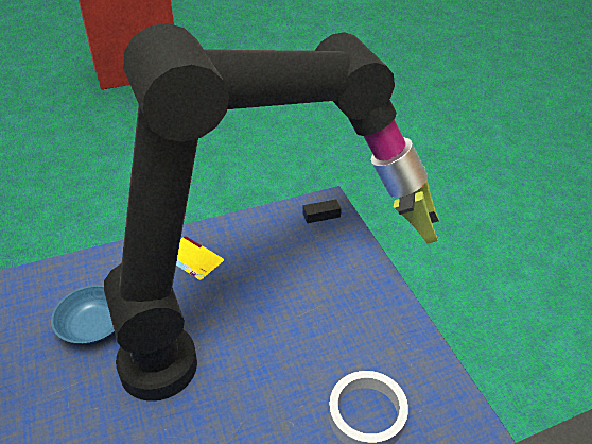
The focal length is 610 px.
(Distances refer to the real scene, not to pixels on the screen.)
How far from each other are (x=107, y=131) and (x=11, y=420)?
64.16 inches

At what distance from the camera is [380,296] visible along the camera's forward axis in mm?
903

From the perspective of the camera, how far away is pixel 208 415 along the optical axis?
0.765m

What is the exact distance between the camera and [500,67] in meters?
2.639

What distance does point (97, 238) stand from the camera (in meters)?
1.849

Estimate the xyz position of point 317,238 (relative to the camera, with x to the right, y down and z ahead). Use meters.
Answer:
(0.036, 0.027, 0.992)

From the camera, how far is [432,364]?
0.818 meters

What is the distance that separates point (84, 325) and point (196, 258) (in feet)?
0.620

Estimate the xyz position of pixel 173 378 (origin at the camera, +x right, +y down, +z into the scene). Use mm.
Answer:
(-150, 193, 765)

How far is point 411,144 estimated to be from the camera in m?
0.779

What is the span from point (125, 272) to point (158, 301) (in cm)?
4.9

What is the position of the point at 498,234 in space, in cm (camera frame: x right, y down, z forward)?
(63.0, 3.8, 187.1)

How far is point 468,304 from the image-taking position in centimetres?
166.8

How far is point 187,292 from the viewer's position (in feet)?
2.981

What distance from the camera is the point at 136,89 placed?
529 millimetres
